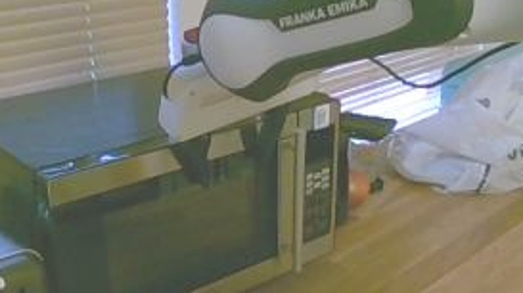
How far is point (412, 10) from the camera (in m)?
0.50
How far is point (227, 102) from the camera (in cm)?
80.3
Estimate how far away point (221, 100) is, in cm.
79.5
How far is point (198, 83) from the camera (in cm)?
75.7
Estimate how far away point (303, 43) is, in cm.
56.6
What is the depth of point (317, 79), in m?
0.87
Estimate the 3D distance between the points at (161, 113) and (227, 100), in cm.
7.0
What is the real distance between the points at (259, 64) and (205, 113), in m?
0.20
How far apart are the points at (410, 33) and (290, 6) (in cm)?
10.0
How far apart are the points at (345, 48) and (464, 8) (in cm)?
9.1
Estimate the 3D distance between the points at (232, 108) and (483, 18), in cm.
36.9
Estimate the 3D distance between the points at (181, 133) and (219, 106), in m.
0.05
